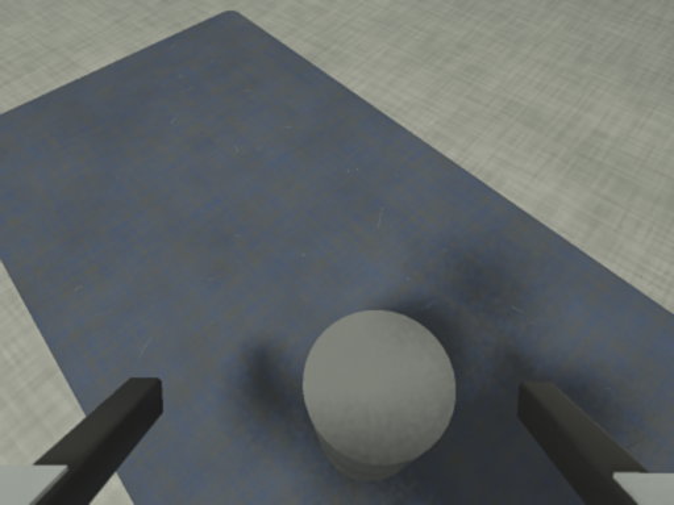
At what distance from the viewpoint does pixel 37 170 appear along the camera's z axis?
272 millimetres

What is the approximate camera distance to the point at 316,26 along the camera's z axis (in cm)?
35.1

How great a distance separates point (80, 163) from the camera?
0.274 meters

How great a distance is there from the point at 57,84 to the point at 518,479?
0.390 metres

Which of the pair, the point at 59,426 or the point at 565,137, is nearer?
the point at 59,426

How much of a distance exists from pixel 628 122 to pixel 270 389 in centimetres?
28.7

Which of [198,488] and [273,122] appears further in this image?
[273,122]

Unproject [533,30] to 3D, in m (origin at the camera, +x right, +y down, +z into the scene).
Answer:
(0.160, -0.180, 0.341)

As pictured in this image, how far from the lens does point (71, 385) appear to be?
19.9 cm

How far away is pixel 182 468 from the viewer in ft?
0.589

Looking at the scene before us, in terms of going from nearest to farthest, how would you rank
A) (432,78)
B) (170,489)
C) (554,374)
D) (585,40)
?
(170,489) → (554,374) → (432,78) → (585,40)

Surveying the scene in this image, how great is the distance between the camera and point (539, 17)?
35.1 centimetres

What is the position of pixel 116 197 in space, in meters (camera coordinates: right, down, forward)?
(-0.136, -0.034, 0.259)

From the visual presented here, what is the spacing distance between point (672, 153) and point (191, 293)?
307mm

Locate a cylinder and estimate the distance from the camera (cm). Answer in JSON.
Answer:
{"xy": [378, 392], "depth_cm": 12.1}

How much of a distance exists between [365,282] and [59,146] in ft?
0.746

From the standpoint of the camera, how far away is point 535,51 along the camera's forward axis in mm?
327

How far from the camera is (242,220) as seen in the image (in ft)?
0.812
